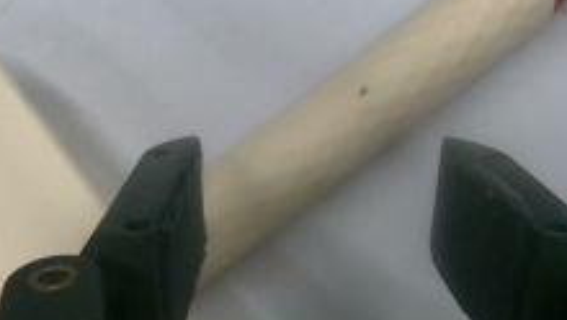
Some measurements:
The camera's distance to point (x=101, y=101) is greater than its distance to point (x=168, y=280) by 7.4 centimeters.
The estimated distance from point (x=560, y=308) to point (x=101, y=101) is 11.8 centimeters.
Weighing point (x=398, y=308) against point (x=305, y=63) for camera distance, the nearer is point (x=398, y=308).
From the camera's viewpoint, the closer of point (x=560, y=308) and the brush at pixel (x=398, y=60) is point (x=560, y=308).
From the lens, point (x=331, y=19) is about 15.9 centimeters away.
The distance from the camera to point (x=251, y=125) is 14.6 centimeters.
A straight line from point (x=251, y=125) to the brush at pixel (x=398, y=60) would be 4.0 centimeters long.
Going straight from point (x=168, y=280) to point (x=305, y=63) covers 9.2 centimeters.
